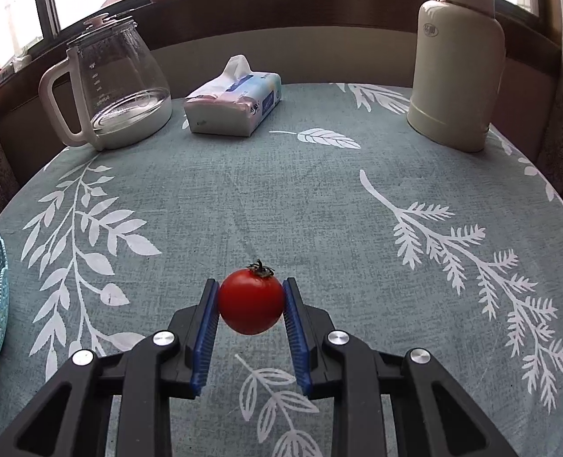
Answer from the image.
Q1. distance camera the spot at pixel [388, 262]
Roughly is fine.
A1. 183 mm

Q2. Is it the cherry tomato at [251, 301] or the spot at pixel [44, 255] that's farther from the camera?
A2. the spot at pixel [44, 255]

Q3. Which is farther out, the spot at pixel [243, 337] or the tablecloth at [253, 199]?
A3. the tablecloth at [253, 199]

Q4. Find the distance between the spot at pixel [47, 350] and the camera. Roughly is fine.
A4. 133 mm

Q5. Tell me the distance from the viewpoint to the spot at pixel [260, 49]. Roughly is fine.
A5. 484 mm

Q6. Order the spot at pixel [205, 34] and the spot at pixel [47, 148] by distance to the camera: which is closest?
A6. the spot at pixel [205, 34]

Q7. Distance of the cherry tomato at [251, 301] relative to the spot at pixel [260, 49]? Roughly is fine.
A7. 552 mm

